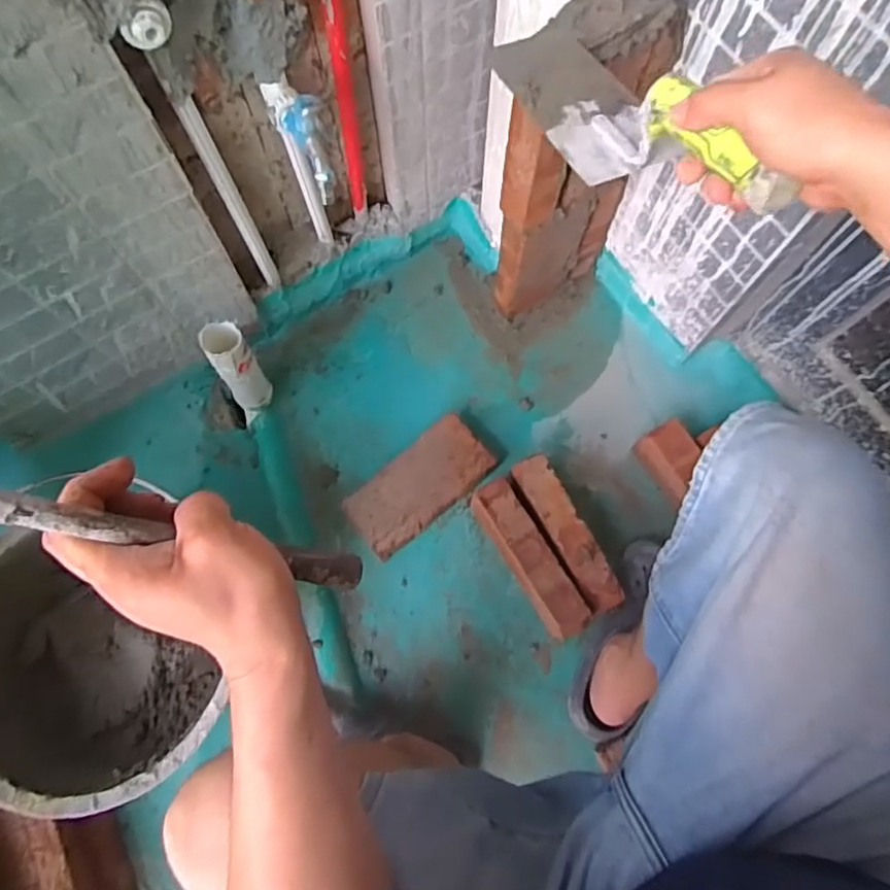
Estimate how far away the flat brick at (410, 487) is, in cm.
91.4
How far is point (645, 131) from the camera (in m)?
0.43
